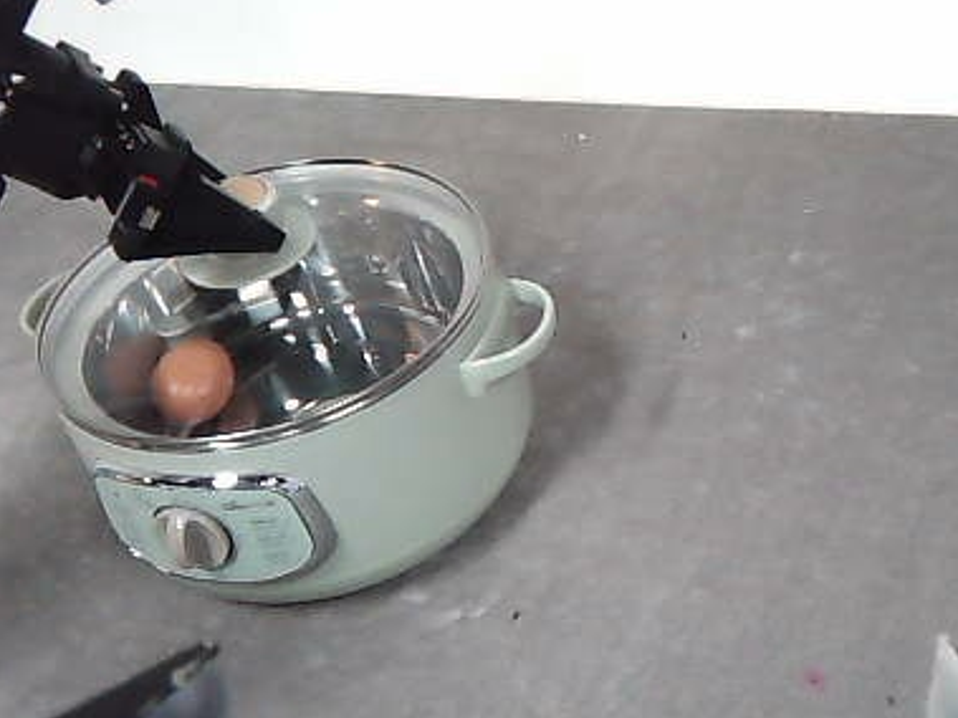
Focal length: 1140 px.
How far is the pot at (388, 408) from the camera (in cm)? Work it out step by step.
True size ≈ 23.1 cm
Edge pixels: (96, 489), (510, 278)
Size in the image = √((510 − 96)² + (489 − 278)²) = 465 px
Depth = focal length × true size / size in the image = 1140 × 23.1 / 465 = 56.6 cm
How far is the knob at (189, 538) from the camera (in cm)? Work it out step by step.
True size ≈ 3.3 cm
Edge pixels: (163, 538), (231, 538)
Size in the image = 231 − 163 = 68 px
Depth = focal length × true size / size in the image = 1140 × 3.3 / 68 = 55.3 cm
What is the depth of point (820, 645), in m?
0.56
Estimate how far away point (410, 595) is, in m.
0.62
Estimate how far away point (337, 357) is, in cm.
68.8
